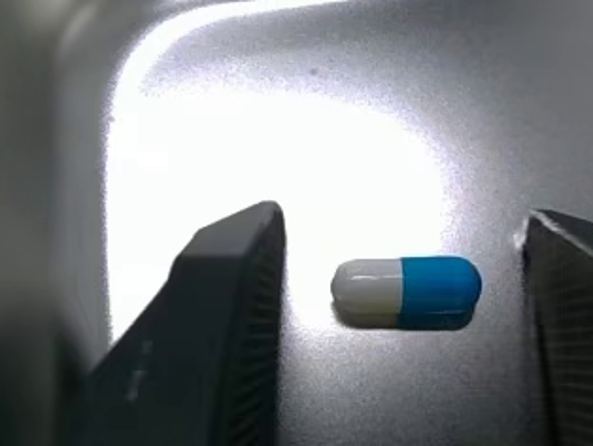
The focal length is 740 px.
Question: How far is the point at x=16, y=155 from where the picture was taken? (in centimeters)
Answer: 10.3 cm

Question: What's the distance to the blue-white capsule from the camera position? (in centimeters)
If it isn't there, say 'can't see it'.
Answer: 10.0 cm

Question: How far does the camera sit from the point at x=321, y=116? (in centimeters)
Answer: 11.2 cm

